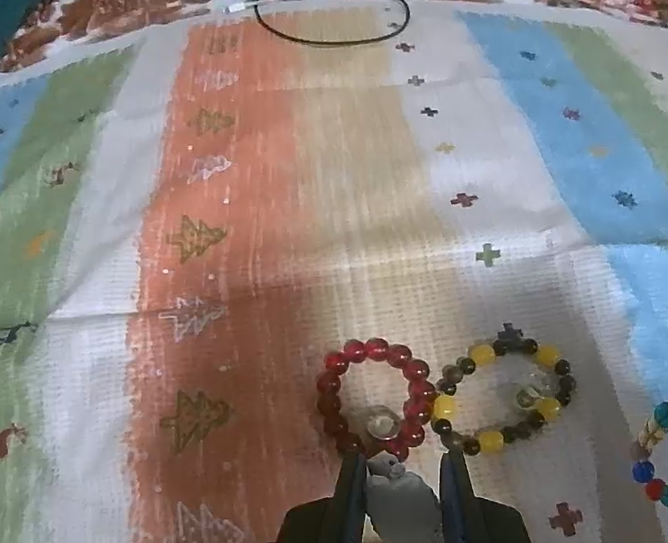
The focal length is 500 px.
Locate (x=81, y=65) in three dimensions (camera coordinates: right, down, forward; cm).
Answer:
(-30.9, -25.7, 50.8)

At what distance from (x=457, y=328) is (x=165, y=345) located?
17.3cm

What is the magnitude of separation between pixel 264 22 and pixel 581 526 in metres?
0.564

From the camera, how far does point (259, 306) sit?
29.6 centimetres

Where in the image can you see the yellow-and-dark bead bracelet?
(502,400)

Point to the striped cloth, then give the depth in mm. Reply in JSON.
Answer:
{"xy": [249, 203], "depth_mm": 348}

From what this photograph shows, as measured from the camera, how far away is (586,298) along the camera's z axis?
0.287 m

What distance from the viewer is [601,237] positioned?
0.314 metres

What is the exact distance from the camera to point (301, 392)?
26.2 cm

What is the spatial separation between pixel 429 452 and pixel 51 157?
41.3 cm

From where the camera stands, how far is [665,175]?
366 mm

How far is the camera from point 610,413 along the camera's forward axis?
24.3 centimetres

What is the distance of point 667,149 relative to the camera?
392 millimetres

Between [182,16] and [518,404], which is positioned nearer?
[518,404]

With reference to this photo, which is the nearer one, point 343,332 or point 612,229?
point 343,332

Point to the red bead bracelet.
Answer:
[376, 400]

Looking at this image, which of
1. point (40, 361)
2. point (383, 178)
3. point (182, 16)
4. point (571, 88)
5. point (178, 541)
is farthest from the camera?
point (182, 16)

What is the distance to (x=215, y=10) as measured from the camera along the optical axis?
55.4 centimetres

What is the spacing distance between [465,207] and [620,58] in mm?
381

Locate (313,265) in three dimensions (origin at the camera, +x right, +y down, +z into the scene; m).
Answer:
(-0.013, -0.004, 0.313)
